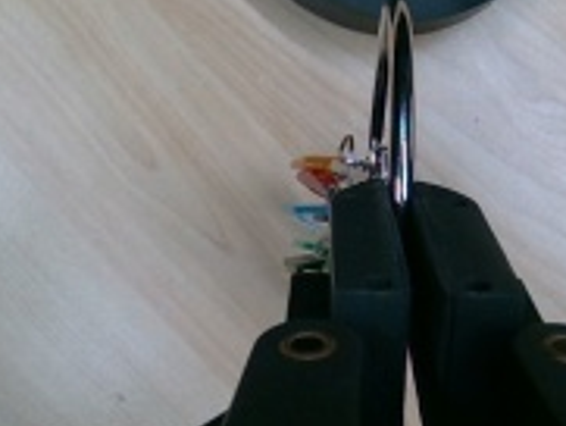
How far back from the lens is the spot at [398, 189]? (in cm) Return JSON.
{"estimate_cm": 11.5}

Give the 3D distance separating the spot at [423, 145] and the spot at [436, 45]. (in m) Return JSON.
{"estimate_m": 0.047}

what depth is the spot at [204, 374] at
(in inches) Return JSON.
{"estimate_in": 12.3}

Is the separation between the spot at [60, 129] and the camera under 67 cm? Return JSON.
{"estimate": true}

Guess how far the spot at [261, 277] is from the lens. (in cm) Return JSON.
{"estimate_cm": 31.1}

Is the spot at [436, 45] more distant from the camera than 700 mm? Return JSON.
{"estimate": false}

